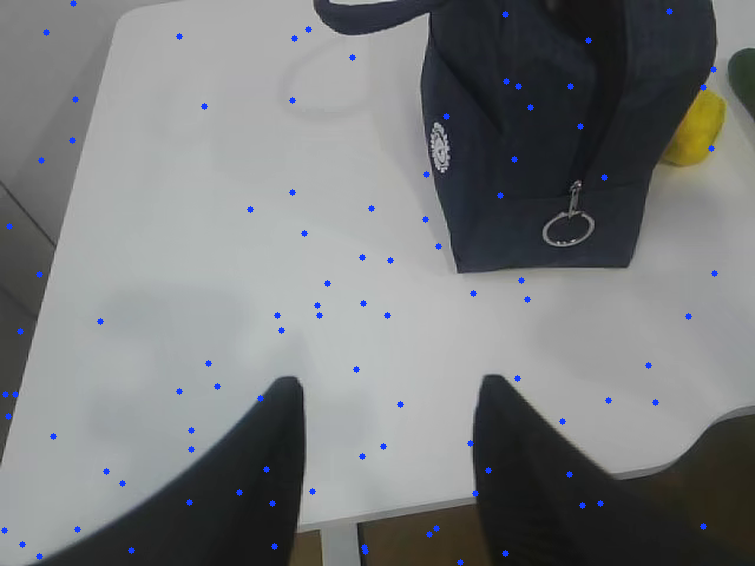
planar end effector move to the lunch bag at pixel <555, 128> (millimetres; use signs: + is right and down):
88, -32
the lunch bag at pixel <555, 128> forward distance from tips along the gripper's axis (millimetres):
211
